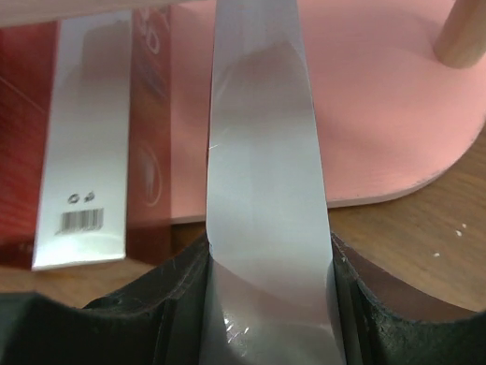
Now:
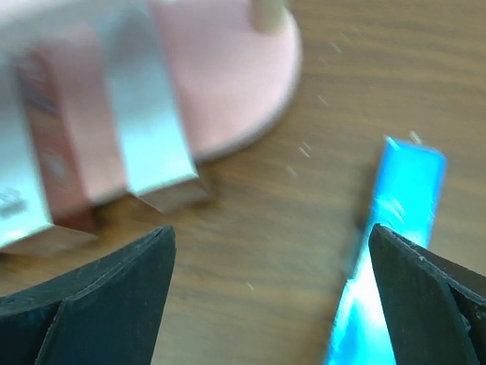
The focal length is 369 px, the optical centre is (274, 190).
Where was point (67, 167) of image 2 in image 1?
[158, 169]
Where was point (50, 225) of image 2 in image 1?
[120, 254]
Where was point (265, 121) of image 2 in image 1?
[423, 180]
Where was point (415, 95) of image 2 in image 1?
out of view
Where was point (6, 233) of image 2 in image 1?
[63, 250]
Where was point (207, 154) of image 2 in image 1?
[331, 199]
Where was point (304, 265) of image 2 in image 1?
out of view
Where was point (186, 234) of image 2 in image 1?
hidden
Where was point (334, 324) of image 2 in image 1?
out of view
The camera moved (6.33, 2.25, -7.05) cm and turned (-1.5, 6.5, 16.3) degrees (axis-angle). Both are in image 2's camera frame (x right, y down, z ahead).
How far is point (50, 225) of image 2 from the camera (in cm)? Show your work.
Match in image 1: (120, 254)
Lens distortion: small
Without the rotation = (120, 254) rotated by (1.5, -6.5, -16.3) degrees = (94, 296)
Parallax in y = 296 - 225 = 71 px
Pixels from centre = 296 - 190 = 106 px
Depth = (focal length * move down - pixels from centre * move ahead) / parallax = (369 * 2.25 - 106 * (-7.05)) / 71 = (830.25 - (-747.3)) / 71 = 1577.55 / 71 = 22.2 cm
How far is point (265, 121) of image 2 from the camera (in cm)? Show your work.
Match in image 1: (423, 180)
Lens distortion: small
Without the rotation = (423, 180) rotated by (1.5, -6.5, -16.3) degrees = (367, 137)
Parallax in x = 367 - 265 = 102 px
Pixels from centre = 367 - 274 = 93 px
Depth = (focal length * move right - pixels from centre * move ahead) / parallax = (369 * 6.33 - 93 * (-7.05)) / 102 = (2335.77 - (-655.65)) / 102 = 2991.42 / 102 = 29.3 cm
